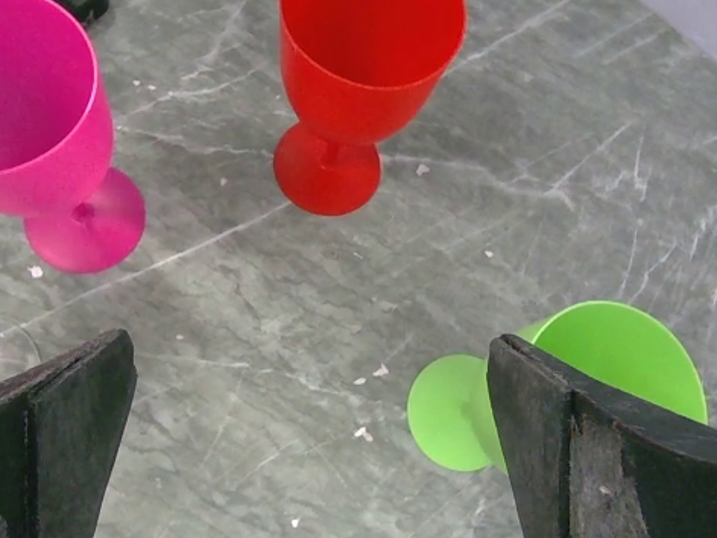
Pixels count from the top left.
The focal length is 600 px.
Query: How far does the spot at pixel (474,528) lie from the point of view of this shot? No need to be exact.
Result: 38 cm.
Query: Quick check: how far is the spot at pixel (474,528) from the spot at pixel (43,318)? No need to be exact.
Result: 30 cm.
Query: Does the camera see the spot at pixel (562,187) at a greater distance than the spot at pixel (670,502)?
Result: Yes.
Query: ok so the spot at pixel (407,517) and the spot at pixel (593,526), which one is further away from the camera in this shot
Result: The spot at pixel (407,517).
